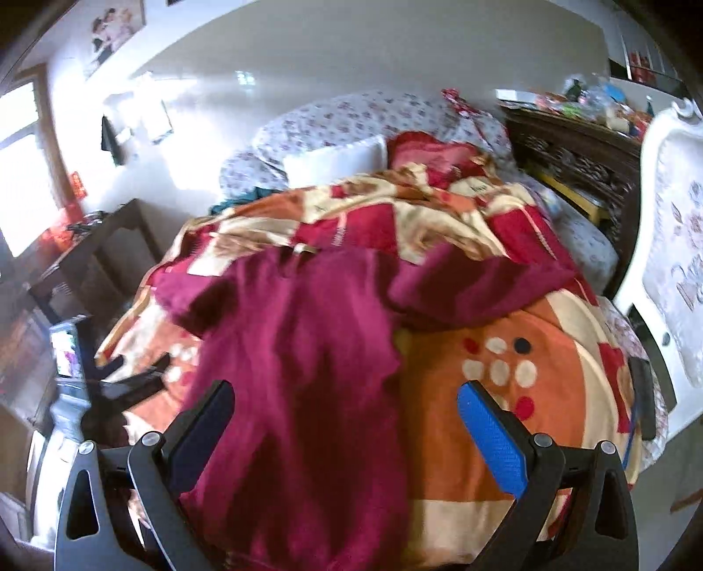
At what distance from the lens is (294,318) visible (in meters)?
0.411

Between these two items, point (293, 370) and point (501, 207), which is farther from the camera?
point (501, 207)

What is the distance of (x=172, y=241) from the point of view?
5.593 ft

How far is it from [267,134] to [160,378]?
1132mm

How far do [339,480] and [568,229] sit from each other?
78.8cm

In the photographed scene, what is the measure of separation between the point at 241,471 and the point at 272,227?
1.890ft

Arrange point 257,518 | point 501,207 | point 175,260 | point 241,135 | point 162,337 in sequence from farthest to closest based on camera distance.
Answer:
point 241,135, point 175,260, point 501,207, point 162,337, point 257,518

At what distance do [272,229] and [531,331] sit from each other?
24.31 inches

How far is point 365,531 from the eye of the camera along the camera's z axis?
192 mm

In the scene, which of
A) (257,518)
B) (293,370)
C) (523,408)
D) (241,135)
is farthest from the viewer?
(241,135)

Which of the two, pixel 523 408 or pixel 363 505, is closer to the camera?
pixel 363 505

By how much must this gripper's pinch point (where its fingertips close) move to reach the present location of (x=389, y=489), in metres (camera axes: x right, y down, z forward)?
(0.042, 0.151, 0.094)

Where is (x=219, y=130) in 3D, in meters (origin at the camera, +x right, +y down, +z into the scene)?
(-0.723, -0.978, 1.176)

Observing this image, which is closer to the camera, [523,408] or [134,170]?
[523,408]

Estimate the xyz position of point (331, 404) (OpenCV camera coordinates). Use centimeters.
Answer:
(-1.9, 12.3, 31.2)

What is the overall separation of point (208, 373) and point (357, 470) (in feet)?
0.909

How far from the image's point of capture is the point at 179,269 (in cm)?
61.4

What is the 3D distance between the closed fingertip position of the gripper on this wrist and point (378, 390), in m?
0.196

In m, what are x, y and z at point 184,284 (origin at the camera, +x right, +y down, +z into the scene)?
(-0.390, -0.045, 0.566)

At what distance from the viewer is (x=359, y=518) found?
0.204 metres

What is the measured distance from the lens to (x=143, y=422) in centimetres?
33.8

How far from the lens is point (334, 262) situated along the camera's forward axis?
1.526ft

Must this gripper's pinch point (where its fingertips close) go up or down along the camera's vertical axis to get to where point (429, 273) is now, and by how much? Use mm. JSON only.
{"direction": "up", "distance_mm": 79}

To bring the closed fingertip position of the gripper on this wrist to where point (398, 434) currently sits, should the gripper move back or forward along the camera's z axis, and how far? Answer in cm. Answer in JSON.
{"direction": "forward", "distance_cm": 14.0}

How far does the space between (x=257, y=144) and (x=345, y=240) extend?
84.0 centimetres

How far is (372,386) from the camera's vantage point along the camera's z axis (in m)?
0.318

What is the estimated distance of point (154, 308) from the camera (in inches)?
21.50
